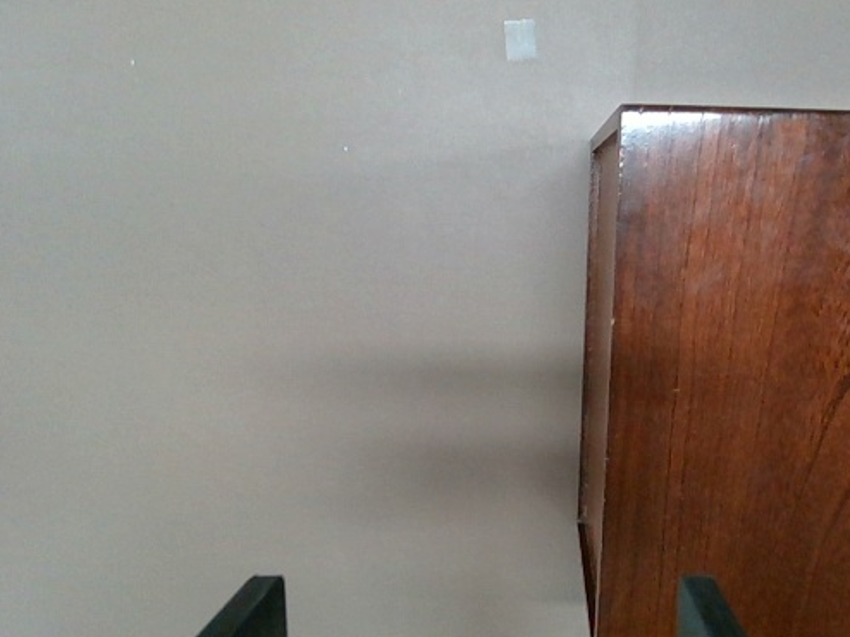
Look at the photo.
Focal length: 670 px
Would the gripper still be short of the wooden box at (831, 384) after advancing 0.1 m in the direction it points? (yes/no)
Yes.
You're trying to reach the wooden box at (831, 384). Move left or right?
Right.
